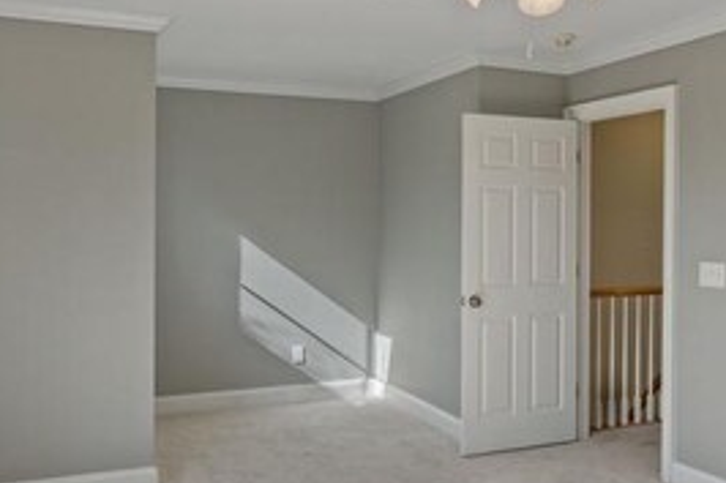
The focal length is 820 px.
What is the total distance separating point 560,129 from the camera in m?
4.98

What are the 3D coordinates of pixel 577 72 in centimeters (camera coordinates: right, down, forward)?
(135, -105, 508)

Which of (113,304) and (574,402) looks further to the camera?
(574,402)

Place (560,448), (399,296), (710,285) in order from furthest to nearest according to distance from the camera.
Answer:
(399,296) > (560,448) > (710,285)

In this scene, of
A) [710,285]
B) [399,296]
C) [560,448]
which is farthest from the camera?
[399,296]

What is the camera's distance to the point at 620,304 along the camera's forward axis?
555 centimetres

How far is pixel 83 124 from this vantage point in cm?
418

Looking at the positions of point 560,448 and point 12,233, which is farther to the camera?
point 560,448

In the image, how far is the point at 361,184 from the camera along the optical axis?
6512 mm

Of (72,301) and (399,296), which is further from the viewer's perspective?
(399,296)

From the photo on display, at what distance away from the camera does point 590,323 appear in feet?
17.9

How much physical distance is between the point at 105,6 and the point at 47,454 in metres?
2.18

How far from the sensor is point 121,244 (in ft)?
13.9

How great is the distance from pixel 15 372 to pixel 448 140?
2862 millimetres

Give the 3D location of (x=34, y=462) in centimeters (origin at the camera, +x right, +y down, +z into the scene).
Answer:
(-157, 108, 410)

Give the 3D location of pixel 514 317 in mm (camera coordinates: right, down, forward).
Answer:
(932, 467, 4918)

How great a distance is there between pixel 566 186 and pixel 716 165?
1177mm

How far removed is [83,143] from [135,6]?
0.71m

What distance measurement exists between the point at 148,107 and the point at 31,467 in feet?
6.09

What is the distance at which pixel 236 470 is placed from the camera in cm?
460

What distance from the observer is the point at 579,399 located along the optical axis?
513 cm

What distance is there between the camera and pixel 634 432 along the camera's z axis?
5311 mm

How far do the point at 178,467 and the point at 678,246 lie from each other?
2983 millimetres
